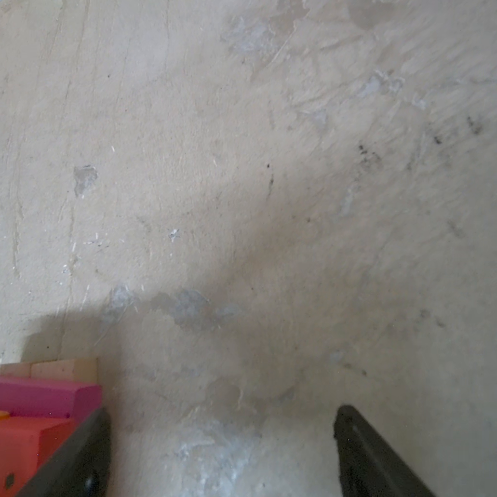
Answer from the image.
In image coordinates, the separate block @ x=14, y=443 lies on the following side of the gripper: left.
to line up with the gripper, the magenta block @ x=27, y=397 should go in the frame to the right.
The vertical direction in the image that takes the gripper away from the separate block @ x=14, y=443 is up.
